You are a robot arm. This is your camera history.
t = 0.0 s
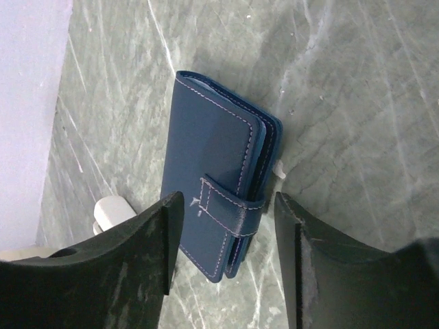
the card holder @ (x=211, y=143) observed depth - 15.3 centimetres
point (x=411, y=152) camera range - 10.2 centimetres
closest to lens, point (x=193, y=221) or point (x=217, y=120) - point (x=217, y=120)
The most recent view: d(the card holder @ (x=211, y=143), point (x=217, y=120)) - 1.3 centimetres
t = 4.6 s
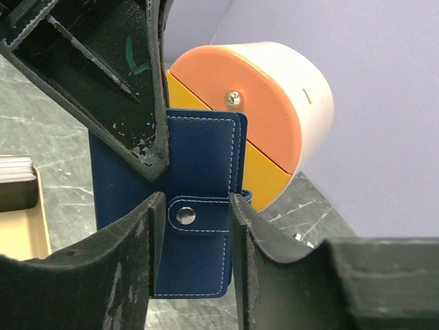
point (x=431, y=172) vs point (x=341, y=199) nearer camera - point (x=431, y=172)
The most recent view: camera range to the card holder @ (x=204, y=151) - 14.6 centimetres
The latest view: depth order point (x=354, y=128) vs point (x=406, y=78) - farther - point (x=354, y=128)
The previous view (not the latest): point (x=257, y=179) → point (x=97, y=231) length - 20.6 centimetres
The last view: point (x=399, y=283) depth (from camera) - 3.2 centimetres
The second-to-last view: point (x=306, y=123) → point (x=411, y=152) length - 4.5 centimetres
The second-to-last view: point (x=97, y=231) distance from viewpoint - 29.0 centimetres
